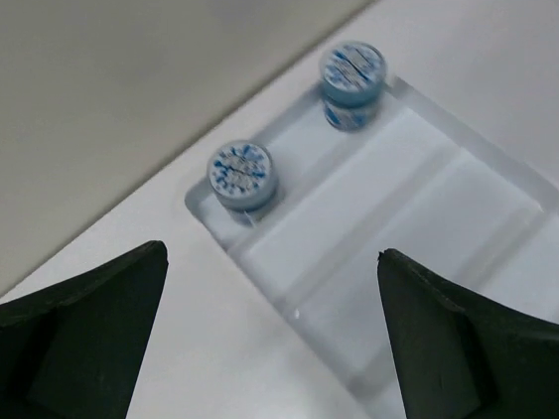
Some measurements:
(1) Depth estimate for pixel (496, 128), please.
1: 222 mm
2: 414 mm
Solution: 2
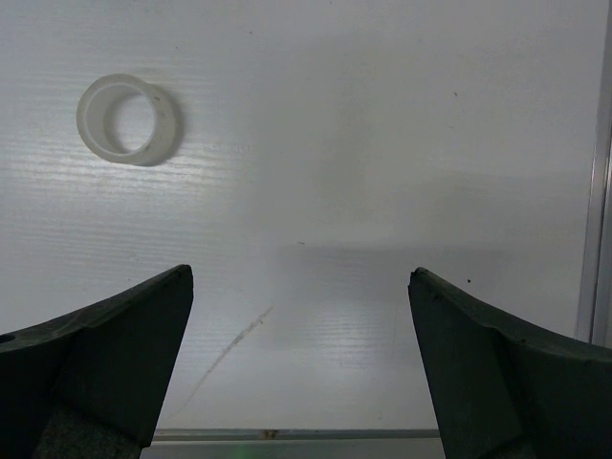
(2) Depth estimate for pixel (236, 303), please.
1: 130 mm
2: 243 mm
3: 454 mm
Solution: 2
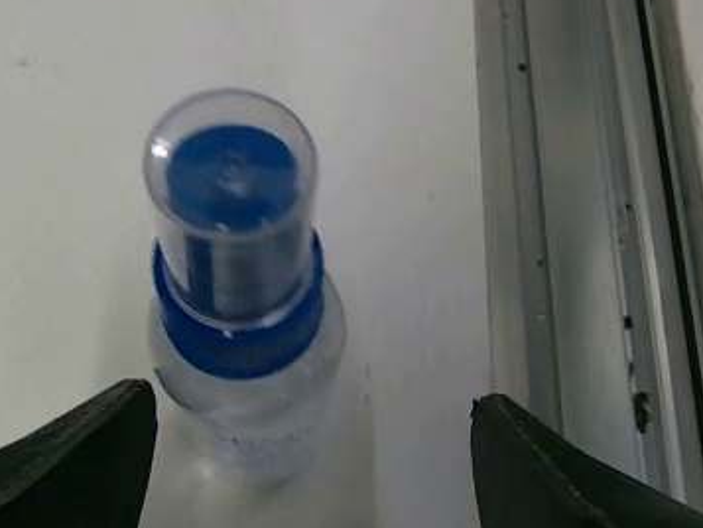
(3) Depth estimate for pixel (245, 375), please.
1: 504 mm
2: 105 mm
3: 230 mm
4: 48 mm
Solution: 2
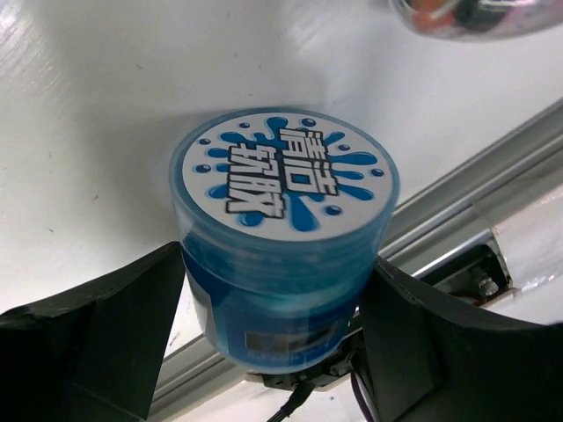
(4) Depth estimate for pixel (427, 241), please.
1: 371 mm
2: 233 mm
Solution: 2
